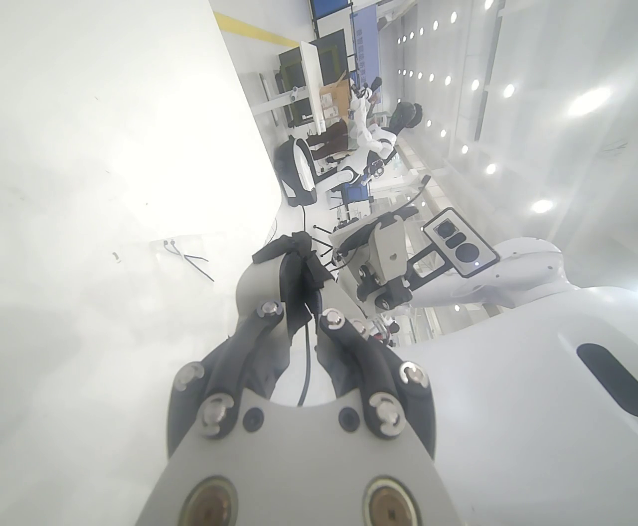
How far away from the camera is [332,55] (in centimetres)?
245.5

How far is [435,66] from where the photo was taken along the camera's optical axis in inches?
197.56

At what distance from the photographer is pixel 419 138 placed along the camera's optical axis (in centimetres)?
568.6

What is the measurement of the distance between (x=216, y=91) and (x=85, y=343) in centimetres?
47.8

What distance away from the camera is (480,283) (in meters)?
0.419

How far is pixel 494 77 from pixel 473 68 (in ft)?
1.757

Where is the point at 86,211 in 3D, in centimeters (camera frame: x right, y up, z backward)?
(-21.3, 4.8, -21.5)

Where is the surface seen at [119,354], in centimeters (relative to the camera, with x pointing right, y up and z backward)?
(-19.1, -9.5, -22.7)

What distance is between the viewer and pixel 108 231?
231 mm

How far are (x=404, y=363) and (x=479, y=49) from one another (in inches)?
250.61

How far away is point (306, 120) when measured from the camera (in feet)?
9.435

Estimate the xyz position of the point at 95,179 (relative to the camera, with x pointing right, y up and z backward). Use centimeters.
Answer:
(-21.4, 8.3, -22.5)

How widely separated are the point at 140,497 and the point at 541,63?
5497 mm

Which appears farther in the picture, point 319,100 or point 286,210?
point 286,210

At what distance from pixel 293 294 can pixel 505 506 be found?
325 mm

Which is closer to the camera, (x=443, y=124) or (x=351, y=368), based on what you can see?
(x=351, y=368)

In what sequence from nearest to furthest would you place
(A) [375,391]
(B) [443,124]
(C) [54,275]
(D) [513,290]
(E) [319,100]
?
1. (A) [375,391]
2. (C) [54,275]
3. (D) [513,290]
4. (E) [319,100]
5. (B) [443,124]

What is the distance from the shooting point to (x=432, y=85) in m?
5.139

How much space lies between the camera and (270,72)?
2.498 m

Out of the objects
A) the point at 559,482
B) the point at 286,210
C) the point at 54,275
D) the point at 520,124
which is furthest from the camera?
the point at 520,124

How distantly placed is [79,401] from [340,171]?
249.6cm

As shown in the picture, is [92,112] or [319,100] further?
[319,100]

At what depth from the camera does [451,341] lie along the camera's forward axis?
1.144 feet
